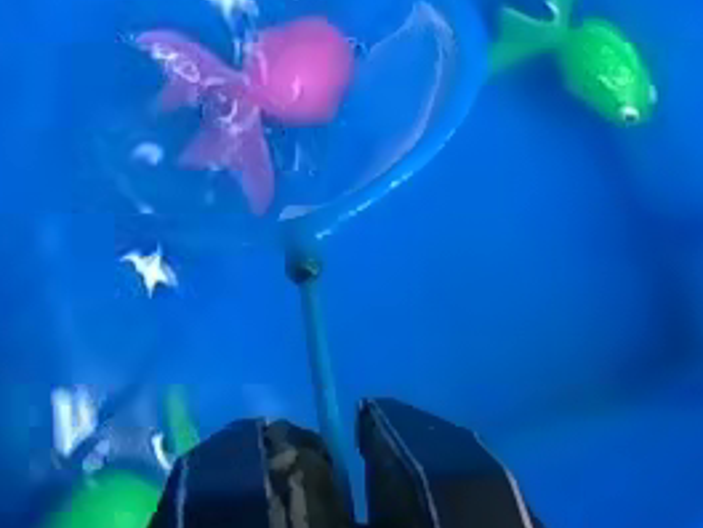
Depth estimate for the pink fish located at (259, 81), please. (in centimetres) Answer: 17.6
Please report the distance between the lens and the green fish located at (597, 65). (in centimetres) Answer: 21.7
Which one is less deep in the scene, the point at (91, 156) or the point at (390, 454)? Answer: point at (390, 454)
